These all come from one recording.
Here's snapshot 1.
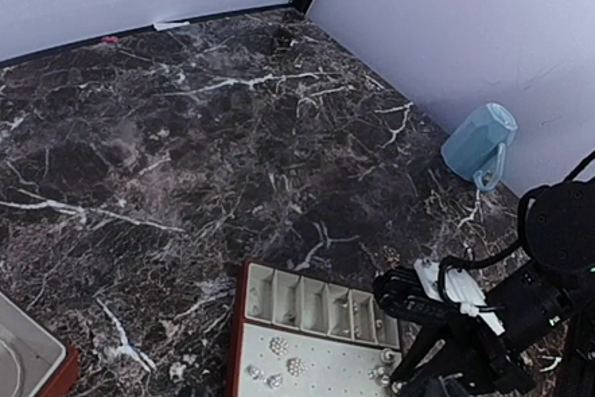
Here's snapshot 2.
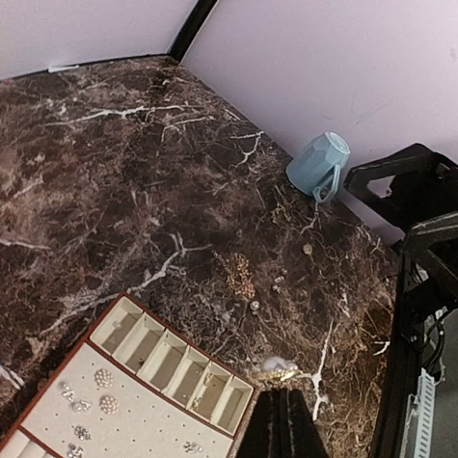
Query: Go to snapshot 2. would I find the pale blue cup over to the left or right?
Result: Right
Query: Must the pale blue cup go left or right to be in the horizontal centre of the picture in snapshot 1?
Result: Left
